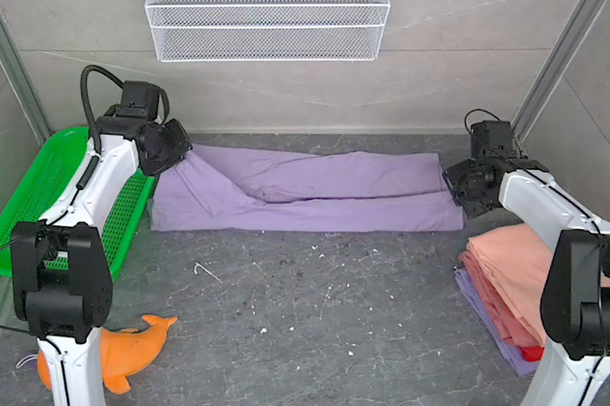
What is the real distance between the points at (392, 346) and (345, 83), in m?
0.58
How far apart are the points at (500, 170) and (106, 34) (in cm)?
80.8
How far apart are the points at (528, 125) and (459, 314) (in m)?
0.56
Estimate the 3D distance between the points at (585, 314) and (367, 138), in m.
0.74
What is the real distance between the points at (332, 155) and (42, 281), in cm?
74.9
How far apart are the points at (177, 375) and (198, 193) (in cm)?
34.4
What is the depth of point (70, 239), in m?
0.53
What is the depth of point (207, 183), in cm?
101.7
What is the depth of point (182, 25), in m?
0.90
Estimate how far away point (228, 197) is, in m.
1.02
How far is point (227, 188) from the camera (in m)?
1.02
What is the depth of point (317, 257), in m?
1.01
